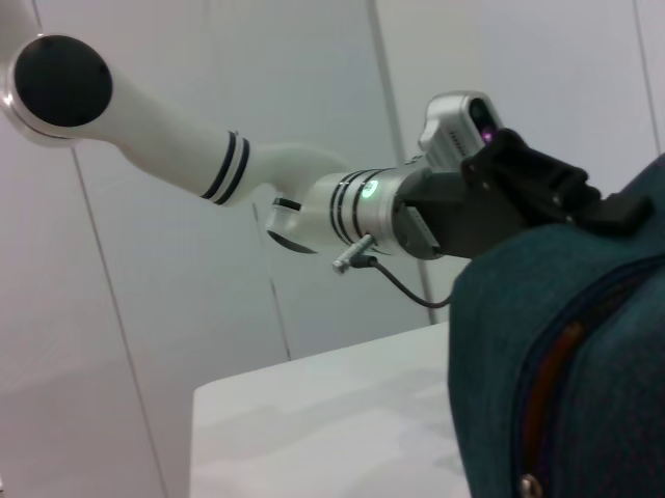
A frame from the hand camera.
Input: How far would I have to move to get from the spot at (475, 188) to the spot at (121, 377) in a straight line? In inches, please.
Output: I get 51.6 inches.
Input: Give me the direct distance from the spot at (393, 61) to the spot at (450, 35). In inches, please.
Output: I get 12.0 inches.
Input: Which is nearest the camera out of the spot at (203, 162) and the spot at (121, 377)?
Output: The spot at (203, 162), I think.
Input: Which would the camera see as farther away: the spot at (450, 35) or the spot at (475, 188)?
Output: The spot at (450, 35) is farther.
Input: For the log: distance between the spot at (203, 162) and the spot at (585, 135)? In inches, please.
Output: Straight line: 22.6 inches.
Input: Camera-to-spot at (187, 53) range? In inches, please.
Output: Its depth is about 55.3 inches.
